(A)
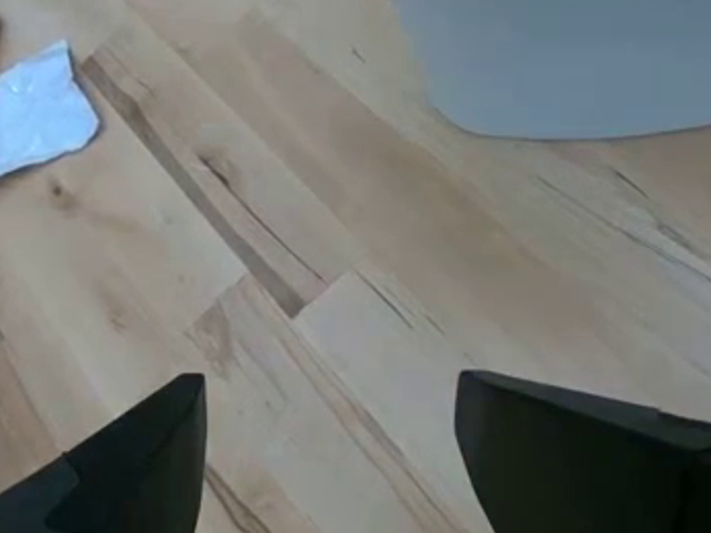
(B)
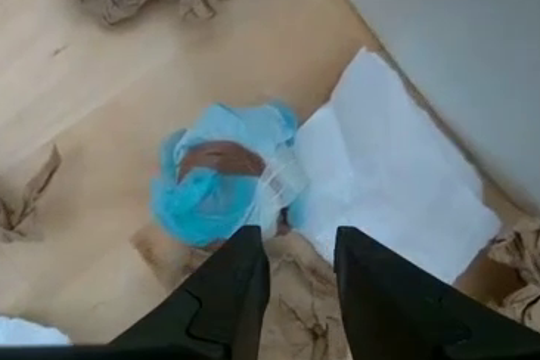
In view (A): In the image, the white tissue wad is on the left.
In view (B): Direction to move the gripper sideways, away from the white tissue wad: left.
